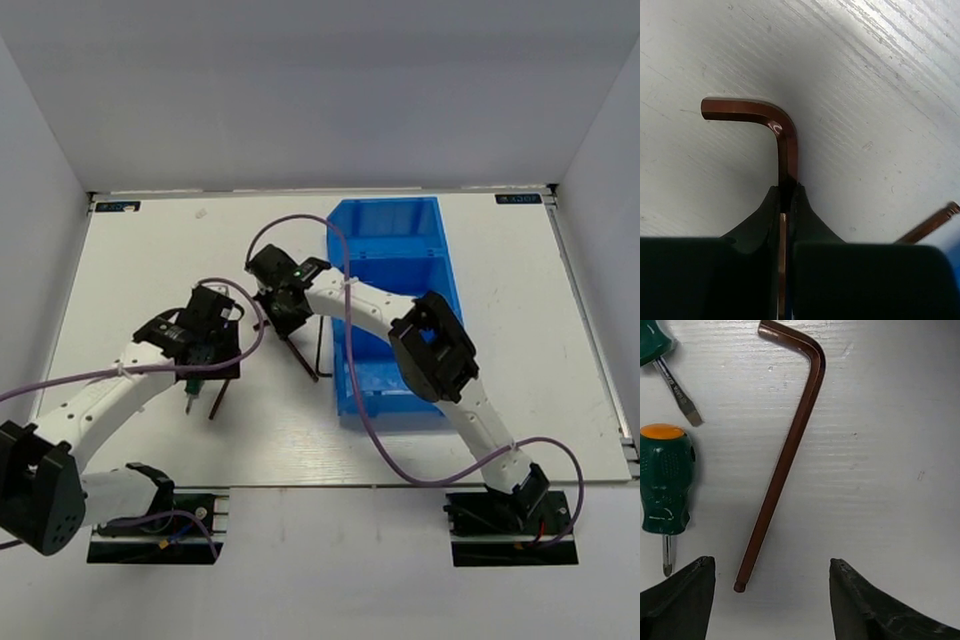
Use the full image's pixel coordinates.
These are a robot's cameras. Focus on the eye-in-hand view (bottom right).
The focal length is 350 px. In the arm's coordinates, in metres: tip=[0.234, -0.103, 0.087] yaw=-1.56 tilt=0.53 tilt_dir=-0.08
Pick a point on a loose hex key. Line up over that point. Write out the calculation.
Loose hex key: at (786, 461)
Where the gripper would land: (769, 513)
Error right in the image ≈ 0.011 m
Error up in the image ≈ 0.033 m
Image right, in the arm's axes = (cos(yaw), sin(yaw)) = (cos(-1.56), sin(-1.56)) = (0.011, -1.000)
Image up, in the arm's axes = (-sin(yaw), cos(yaw)) = (1.000, 0.011)
Move = error right · image right + error up · image up = 0.011 · (0.011, -1.000) + 0.033 · (1.000, 0.011) = (0.033, -0.011) m
New position = tip + move = (0.234, -0.103) + (0.033, -0.011) = (0.267, -0.114) m
Length of the move = √(0.033² + (-0.011)²) = 0.035 m
Lined up before moving (within 0.02 m)? 0.035 ≥ 0.02, so no
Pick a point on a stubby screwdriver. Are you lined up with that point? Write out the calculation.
Stubby screwdriver: at (662, 483)
Where the gripper would land: (769, 513)
Error right in the image ≈ -0.056 m
Error up in the image ≈ 0.026 m
Image right, in the arm's axes = (cos(yaw), sin(yaw)) = (cos(-1.56), sin(-1.56)) = (0.011, -1.000)
Image up, in the arm's axes = (-sin(yaw), cos(yaw)) = (1.000, 0.011)
Move = error right · image right + error up · image up = -0.056 · (0.011, -1.000) + 0.026 · (1.000, 0.011) = (0.025, 0.056) m
New position = tip + move = (0.234, -0.103) + (0.025, 0.056) = (0.259, -0.047) m
Length of the move = √(0.025² + 0.056²) = 0.061 m
Lined up (within 0.02 m)? 0.061 ≥ 0.02, so no
